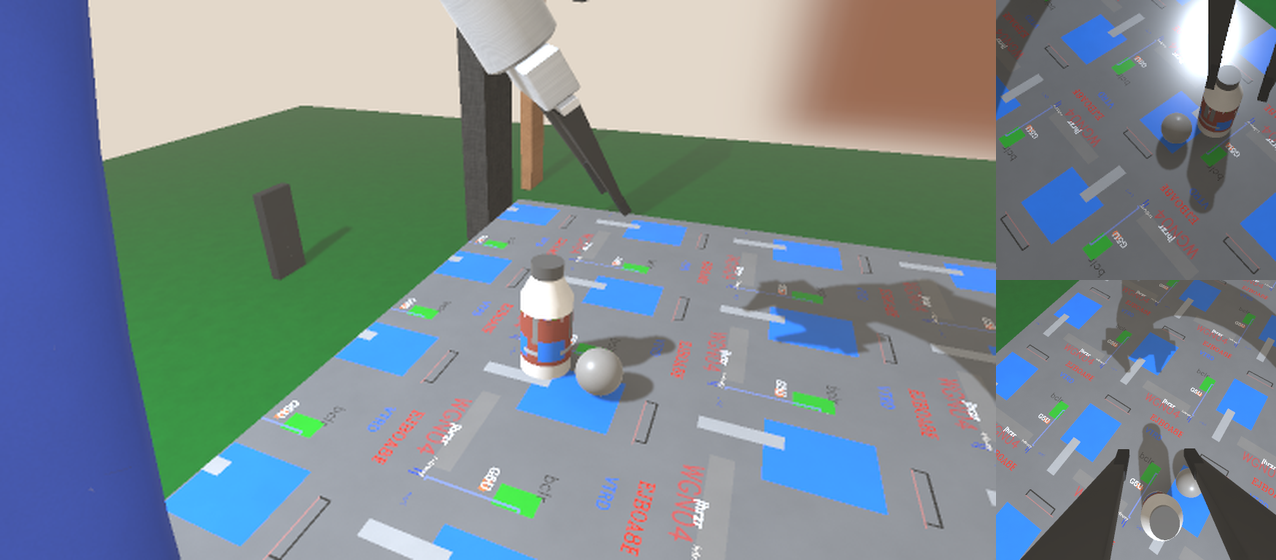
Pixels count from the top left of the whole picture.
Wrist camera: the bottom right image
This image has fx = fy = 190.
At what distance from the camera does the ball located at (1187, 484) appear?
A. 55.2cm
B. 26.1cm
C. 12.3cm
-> B
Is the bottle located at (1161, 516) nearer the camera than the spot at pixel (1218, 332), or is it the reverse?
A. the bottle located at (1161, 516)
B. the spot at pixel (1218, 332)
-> A
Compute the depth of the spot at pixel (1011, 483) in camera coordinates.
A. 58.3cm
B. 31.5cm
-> B
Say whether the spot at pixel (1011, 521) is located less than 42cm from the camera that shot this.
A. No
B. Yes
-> B
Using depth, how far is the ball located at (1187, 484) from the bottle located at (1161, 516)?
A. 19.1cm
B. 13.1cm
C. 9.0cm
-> C
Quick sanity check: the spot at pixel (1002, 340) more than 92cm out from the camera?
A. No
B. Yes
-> B
